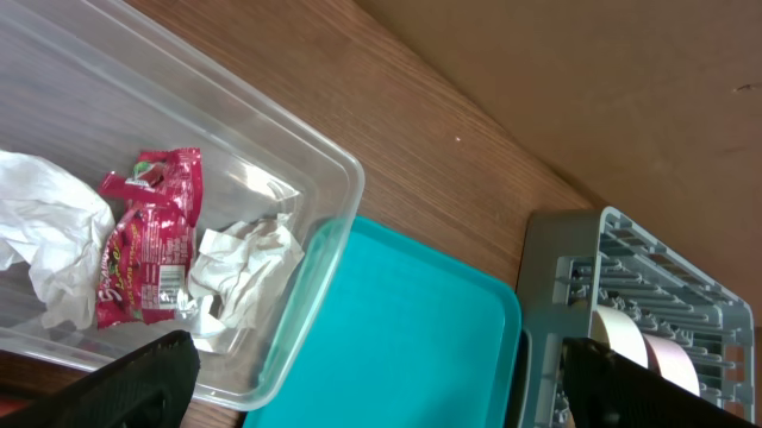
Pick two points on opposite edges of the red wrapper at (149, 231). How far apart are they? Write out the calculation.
True size ≈ 12.4 cm
Endpoints: (147, 322), (151, 152)
Size in the image = √((151 - 147)² + (322 - 152)²) = 170 px
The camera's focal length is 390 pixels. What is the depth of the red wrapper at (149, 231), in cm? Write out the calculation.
Depth = focal length × true size / size in the image = 390 × 12.4 / 170 = 28.4 cm
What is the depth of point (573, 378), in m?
0.09
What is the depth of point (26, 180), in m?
0.24
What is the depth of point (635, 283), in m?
0.62
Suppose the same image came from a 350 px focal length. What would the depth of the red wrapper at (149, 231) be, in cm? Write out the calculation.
Depth = focal length × true size / size in the image = 350 × 12.4 / 170 = 25.5 cm
